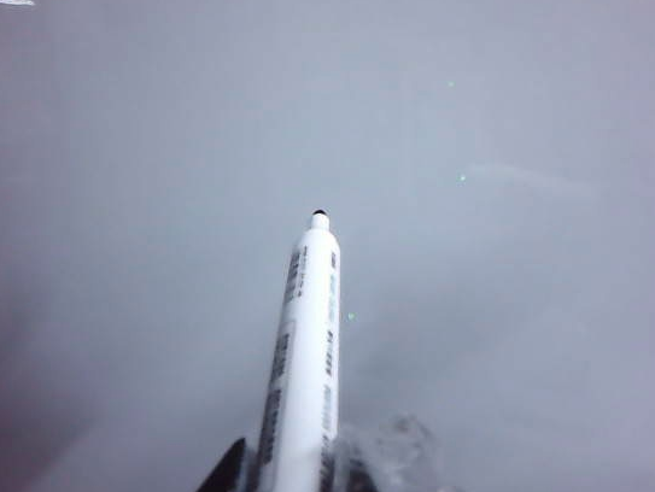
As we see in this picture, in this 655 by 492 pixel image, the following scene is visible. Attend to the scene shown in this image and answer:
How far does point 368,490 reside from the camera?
86 millimetres

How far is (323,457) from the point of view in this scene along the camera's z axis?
9.7cm

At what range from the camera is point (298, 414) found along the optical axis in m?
0.10

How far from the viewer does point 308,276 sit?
13.8 cm

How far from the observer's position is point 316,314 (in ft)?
0.42

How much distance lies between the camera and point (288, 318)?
0.424 feet

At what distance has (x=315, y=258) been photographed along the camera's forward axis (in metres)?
0.14

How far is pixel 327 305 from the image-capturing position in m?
0.13
